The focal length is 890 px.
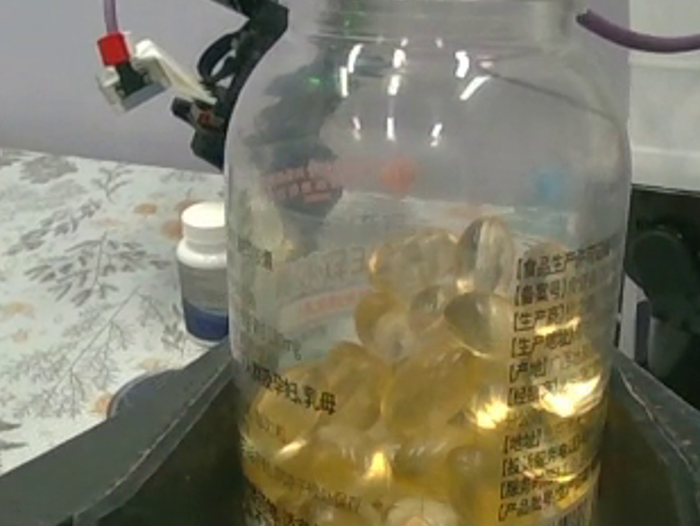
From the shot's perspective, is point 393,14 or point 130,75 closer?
point 393,14

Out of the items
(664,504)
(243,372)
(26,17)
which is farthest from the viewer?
(26,17)

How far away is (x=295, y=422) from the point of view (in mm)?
105

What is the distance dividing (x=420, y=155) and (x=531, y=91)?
0.045 ft

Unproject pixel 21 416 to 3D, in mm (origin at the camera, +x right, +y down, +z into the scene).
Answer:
(-191, 89, 538)

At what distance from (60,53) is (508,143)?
2.867 ft

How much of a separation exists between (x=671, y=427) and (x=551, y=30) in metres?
0.046

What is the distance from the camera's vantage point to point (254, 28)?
0.602 metres

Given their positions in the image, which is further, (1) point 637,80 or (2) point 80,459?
(1) point 637,80

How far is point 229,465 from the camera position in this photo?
12.1 centimetres

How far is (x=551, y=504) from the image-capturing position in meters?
0.106

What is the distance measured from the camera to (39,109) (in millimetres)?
929

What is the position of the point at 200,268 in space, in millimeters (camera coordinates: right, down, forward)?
(-92, 3, 566)

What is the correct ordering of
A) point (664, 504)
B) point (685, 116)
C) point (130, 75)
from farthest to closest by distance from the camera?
1. point (130, 75)
2. point (685, 116)
3. point (664, 504)

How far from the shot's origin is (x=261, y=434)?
111mm

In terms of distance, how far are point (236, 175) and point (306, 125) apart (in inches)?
0.52

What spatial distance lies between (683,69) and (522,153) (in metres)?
0.394

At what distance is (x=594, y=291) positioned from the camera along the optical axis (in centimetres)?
10.1

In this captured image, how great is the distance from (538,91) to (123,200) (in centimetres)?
73.8

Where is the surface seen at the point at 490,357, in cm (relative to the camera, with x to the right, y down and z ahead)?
(1.6, 1.0, 9.7)

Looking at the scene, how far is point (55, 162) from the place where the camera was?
34.61 inches

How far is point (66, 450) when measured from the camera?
9.7 centimetres

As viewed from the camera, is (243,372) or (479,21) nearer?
(479,21)
